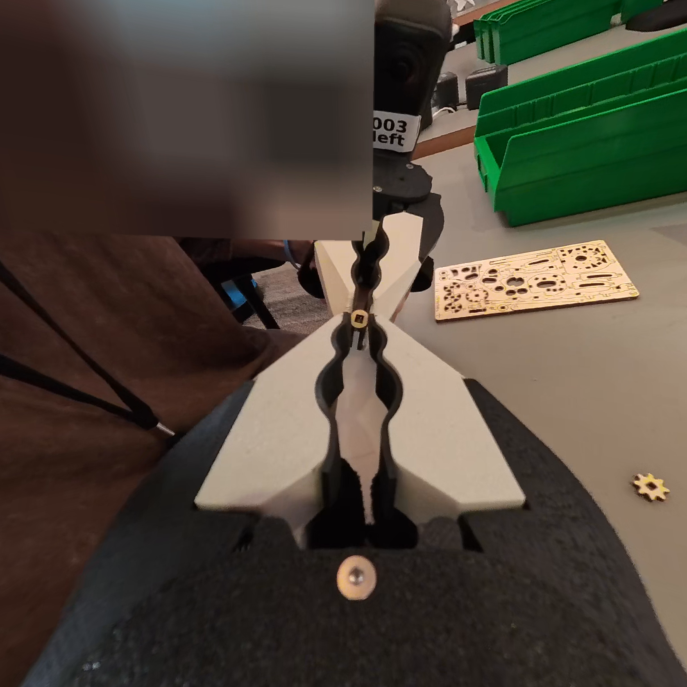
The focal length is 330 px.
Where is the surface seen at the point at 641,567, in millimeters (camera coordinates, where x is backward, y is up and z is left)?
(-151, -110, -148)

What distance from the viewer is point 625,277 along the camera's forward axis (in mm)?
274

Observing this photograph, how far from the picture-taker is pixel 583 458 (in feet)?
0.633

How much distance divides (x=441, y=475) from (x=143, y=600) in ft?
0.179

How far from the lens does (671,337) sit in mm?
226

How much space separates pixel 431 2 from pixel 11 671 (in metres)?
0.354

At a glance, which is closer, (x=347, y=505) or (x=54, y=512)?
(x=54, y=512)

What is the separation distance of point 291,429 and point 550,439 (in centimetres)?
20.1

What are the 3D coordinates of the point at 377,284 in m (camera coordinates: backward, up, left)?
(-0.173, 0.031, -0.019)

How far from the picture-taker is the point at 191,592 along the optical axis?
0.160ft

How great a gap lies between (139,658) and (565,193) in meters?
0.456

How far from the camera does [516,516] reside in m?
0.059

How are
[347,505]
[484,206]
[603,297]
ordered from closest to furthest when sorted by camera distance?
1. [347,505]
2. [603,297]
3. [484,206]

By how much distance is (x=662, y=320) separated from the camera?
0.779ft

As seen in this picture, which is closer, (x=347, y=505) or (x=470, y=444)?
(x=470, y=444)

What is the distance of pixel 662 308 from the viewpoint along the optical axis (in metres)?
0.245

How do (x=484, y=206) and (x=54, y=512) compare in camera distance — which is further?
(x=484, y=206)

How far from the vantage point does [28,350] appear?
188 millimetres

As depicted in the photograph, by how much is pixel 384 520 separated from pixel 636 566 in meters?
0.130

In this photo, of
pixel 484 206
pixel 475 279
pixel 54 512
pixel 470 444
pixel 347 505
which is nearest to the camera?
pixel 470 444

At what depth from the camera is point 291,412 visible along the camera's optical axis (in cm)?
8.5

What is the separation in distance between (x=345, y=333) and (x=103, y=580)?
9.1cm

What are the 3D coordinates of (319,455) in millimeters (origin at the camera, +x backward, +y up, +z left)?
(-73, -25, 5)
